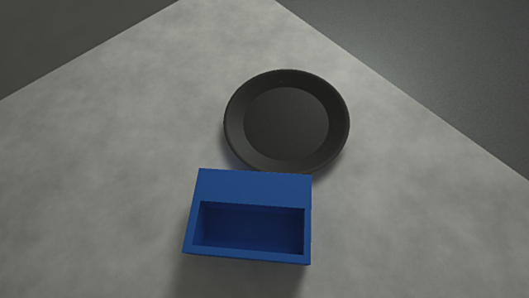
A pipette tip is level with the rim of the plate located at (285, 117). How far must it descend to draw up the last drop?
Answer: 1.0 cm
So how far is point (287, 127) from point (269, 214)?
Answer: 12.1 cm
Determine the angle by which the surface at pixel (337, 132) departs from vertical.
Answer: 66°
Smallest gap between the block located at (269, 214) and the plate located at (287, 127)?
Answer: 0.4 cm
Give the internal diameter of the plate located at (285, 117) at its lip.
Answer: 16.4 cm
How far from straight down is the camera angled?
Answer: 26°
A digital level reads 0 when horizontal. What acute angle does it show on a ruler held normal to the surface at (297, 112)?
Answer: 90°
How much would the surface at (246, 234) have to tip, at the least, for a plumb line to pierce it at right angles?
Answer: 0°
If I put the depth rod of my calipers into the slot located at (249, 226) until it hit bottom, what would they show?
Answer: 3.6 cm
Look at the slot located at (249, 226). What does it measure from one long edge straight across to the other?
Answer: 4.6 cm
